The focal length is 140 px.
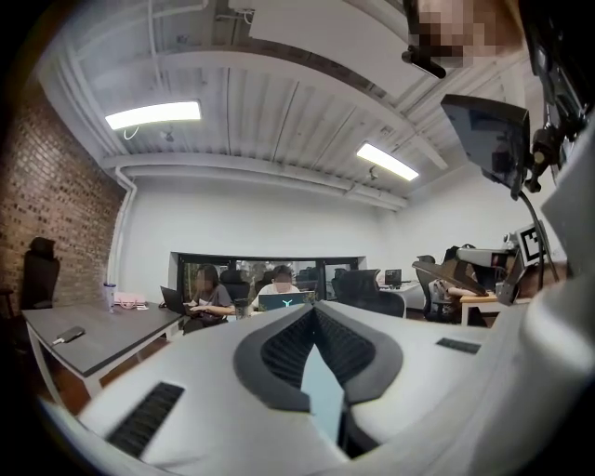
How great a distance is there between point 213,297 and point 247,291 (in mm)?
405

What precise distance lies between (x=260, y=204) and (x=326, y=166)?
1.245 meters

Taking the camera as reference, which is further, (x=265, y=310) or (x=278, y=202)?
(x=278, y=202)

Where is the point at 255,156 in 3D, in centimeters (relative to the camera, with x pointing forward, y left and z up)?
(184.8, 65.4, 118.0)

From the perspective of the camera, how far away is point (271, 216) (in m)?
2.095

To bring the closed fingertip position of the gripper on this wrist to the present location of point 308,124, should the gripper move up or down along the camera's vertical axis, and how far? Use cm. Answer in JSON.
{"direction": "up", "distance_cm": 139.4}

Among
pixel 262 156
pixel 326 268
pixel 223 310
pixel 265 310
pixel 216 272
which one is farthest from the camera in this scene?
pixel 326 268

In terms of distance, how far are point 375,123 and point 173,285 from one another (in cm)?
336.5

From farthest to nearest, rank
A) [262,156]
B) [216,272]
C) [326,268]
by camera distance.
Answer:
[326,268] → [262,156] → [216,272]

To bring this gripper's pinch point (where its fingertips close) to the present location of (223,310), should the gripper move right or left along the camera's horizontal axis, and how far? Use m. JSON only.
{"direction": "left", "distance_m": 0.667}

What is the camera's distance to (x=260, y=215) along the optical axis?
203.6cm

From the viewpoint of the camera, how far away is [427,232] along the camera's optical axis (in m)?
2.007

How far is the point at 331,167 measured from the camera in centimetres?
219.2

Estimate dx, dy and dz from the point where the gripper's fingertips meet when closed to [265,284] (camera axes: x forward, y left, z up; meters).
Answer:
(1.417, 0.399, -0.497)

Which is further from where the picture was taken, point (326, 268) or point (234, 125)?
point (326, 268)

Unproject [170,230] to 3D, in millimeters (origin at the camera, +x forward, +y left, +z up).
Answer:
(1518, 1764, 91)

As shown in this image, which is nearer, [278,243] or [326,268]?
[278,243]

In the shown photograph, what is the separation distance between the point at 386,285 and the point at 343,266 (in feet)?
2.696

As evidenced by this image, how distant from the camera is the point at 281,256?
2041mm

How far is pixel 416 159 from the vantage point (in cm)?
174.5

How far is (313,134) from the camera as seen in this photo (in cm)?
154.7

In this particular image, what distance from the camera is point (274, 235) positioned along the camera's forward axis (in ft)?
6.753

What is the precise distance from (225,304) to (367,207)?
9.875ft

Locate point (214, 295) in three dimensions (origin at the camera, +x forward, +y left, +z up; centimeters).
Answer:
(113.0, 79.2, -54.3)

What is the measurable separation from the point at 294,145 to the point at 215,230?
5.225 feet

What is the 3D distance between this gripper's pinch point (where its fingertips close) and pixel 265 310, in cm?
75.7

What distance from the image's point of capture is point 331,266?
2411 millimetres
